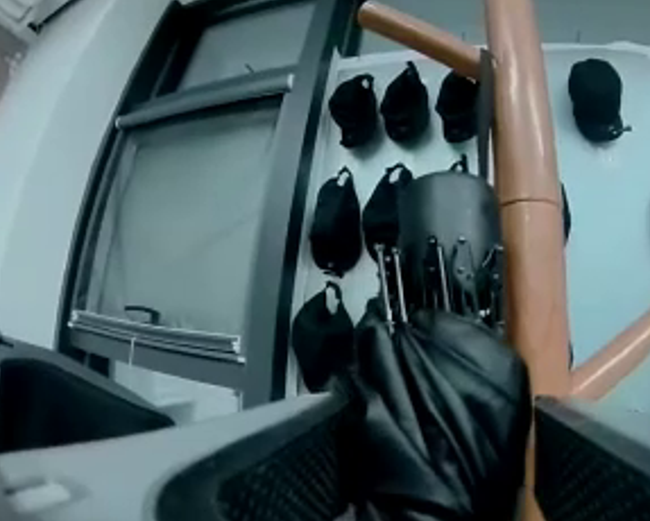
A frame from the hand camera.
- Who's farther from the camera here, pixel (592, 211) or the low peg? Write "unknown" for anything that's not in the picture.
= pixel (592, 211)
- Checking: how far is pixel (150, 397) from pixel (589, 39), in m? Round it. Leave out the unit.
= 1.74
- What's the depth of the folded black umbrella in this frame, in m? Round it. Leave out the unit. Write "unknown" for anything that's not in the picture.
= 0.09
